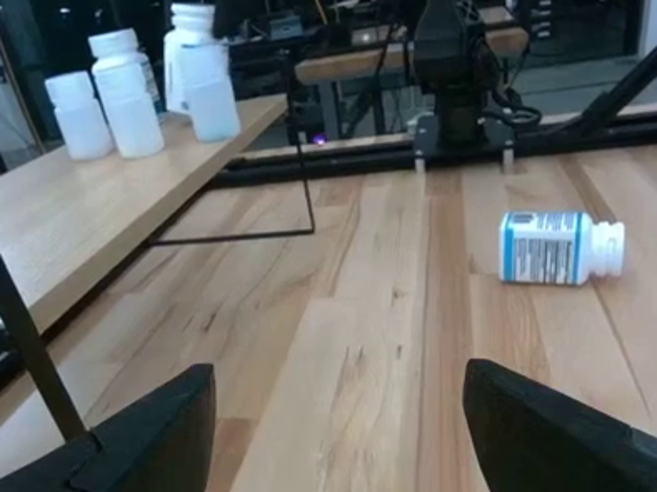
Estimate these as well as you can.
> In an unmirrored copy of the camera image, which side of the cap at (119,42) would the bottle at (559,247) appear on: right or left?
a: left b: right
b
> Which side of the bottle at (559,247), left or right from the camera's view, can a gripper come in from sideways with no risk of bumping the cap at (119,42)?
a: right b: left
a
